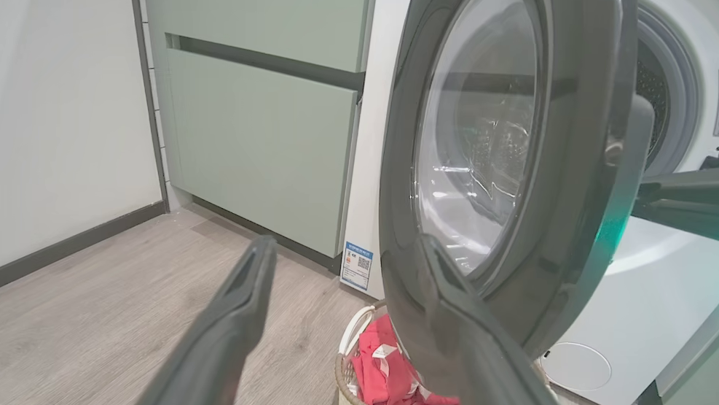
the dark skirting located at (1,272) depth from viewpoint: 767 mm
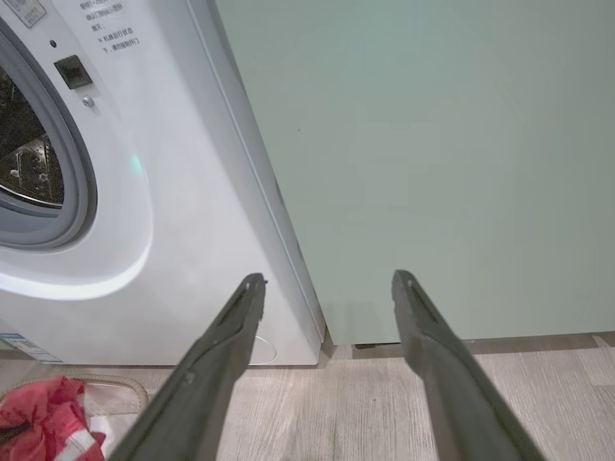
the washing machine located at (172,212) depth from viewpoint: 311 mm
